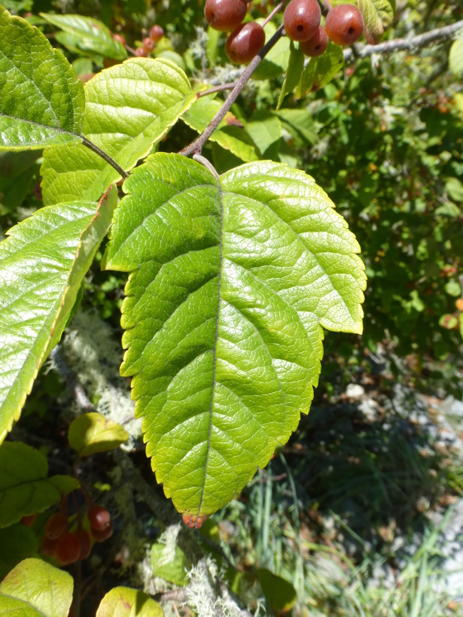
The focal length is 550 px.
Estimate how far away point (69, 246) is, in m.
0.108
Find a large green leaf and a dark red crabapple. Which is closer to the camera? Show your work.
Large green leaf: pixel (226, 313), depth ≈ 11.6 cm
Dark red crabapple: pixel (245, 42), depth ≈ 15.6 cm
Compare the depths: 11.6 < 15.6
Closer to the camera: large green leaf
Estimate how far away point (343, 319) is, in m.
0.116
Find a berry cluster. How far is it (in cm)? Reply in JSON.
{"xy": [75, 539], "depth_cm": 21.0}
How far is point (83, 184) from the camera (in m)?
0.136
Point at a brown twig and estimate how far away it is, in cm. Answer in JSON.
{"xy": [233, 96], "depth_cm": 13.1}
